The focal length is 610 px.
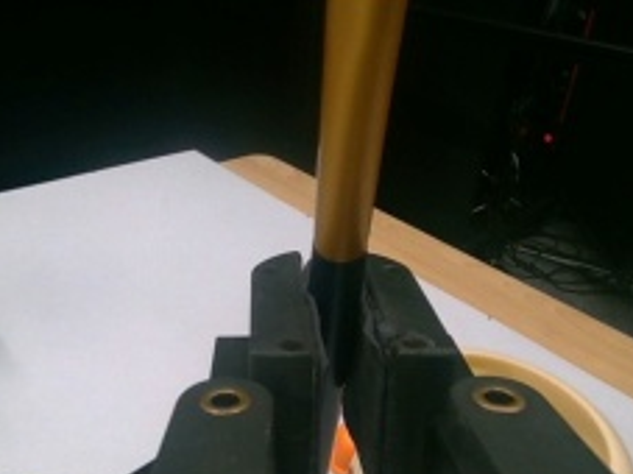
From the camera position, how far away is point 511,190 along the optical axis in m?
1.859

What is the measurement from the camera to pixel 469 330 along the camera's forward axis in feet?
1.432

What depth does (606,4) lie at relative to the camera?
1744 millimetres

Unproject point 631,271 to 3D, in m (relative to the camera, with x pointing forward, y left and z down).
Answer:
(1.792, -0.898, 0.102)

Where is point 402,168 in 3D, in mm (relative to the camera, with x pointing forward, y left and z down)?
(1652, -227, -181)

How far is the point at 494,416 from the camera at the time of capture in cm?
6.7

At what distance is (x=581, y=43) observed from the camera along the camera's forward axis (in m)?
1.048

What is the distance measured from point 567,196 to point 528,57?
1.530 feet

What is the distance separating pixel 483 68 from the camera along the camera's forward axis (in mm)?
1530

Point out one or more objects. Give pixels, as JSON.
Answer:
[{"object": "gold-handled brush", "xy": [358, 126]}]

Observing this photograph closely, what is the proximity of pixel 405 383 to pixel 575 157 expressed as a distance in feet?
6.600

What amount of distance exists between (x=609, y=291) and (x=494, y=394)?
197.2 centimetres

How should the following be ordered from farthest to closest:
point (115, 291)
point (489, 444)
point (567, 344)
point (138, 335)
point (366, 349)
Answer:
point (567, 344)
point (115, 291)
point (138, 335)
point (366, 349)
point (489, 444)

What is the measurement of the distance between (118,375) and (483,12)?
1.402 metres

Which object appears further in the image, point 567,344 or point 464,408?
point 567,344

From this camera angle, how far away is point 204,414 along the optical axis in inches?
2.60

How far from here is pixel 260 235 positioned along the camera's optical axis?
53.2 centimetres

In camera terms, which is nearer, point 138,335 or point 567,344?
point 138,335
